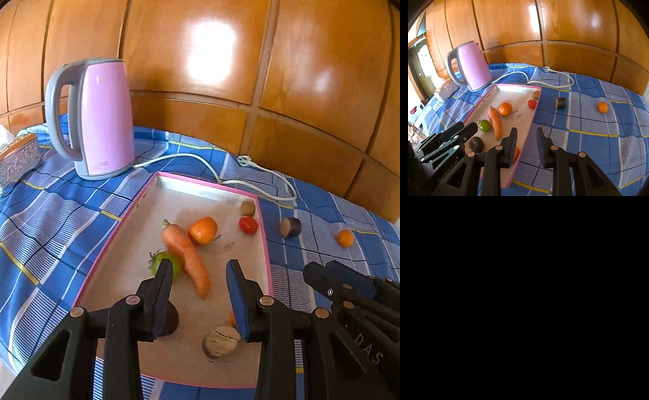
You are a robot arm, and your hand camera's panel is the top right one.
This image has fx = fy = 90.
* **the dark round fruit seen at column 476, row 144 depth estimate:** 18.1 cm
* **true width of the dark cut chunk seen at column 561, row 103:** 3.0 cm
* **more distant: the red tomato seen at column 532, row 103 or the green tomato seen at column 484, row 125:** the red tomato
